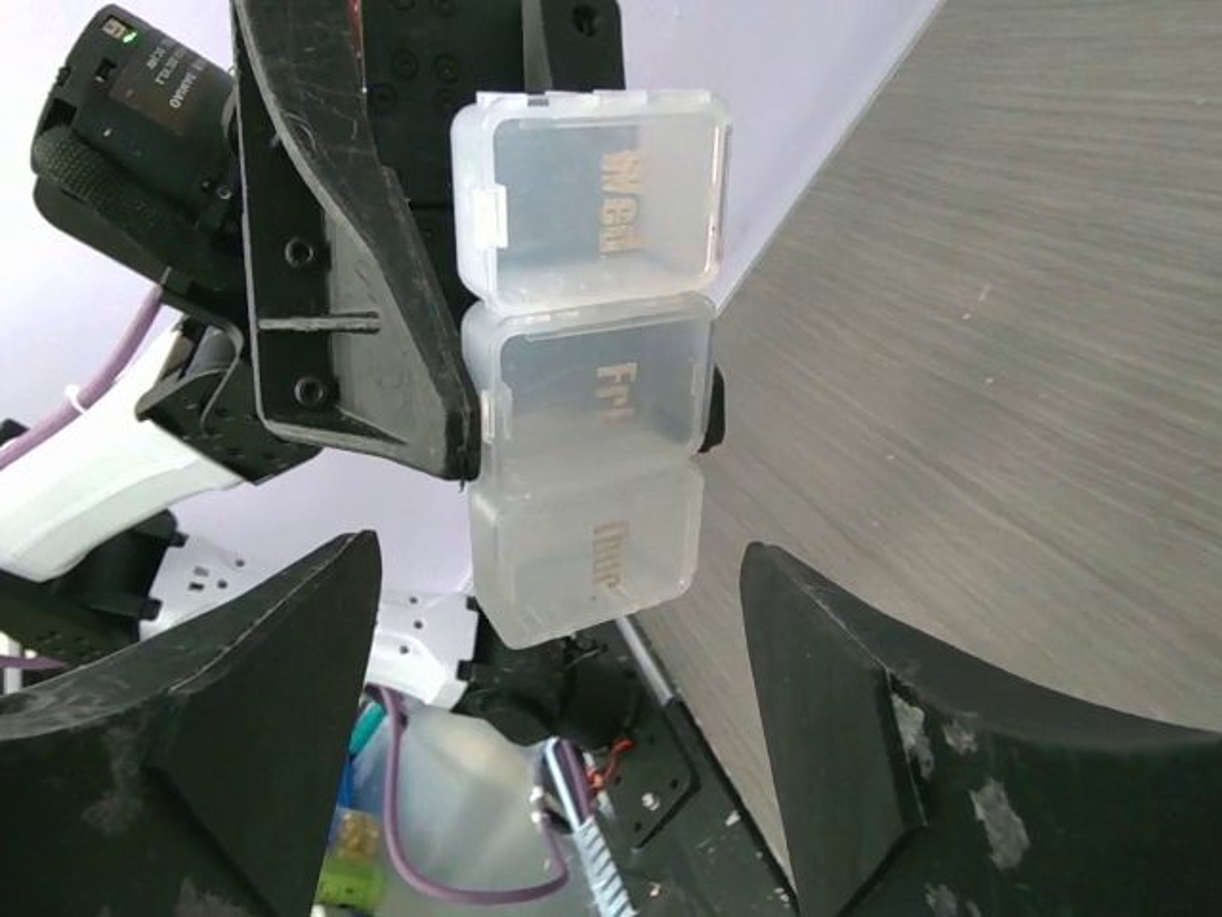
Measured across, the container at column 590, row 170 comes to 1.1 inches.
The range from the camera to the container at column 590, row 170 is 4.3 inches.
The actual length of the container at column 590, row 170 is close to 1.5 inches.
